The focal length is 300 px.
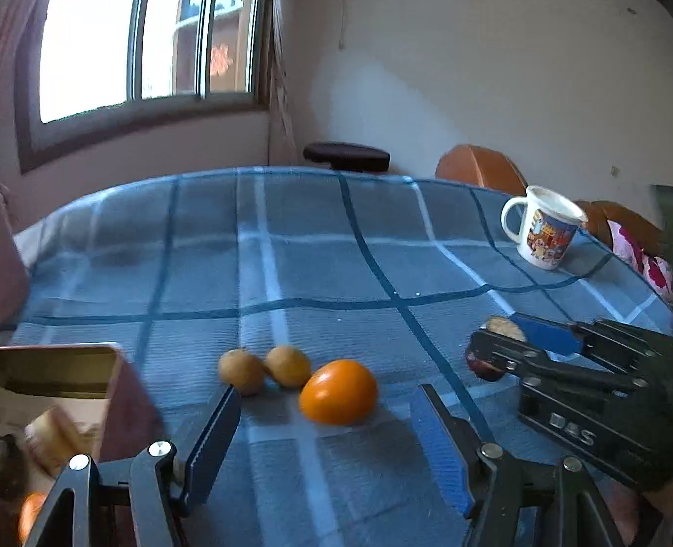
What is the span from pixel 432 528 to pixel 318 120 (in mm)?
2636

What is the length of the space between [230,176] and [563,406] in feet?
1.21

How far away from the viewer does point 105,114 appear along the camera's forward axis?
2.752ft

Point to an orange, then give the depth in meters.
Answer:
(338,392), 0.136 meters

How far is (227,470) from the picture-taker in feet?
0.38

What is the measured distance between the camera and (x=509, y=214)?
1.288 ft

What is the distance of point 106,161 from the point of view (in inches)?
34.65

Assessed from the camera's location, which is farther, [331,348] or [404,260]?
[404,260]

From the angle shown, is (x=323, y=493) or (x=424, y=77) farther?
(x=424, y=77)

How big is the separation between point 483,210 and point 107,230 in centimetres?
49.7

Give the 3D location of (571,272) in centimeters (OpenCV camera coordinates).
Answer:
(34.9, -1.4, 35.1)

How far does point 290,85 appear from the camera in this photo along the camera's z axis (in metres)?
2.10

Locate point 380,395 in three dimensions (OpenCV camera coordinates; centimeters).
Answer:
(2.7, 7.1, 16.6)

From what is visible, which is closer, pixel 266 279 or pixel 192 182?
pixel 266 279

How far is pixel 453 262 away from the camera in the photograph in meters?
0.32

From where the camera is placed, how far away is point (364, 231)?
343 mm

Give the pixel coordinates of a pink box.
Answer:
(50, 413)

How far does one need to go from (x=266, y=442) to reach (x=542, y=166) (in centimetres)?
271.7

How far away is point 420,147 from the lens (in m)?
2.23
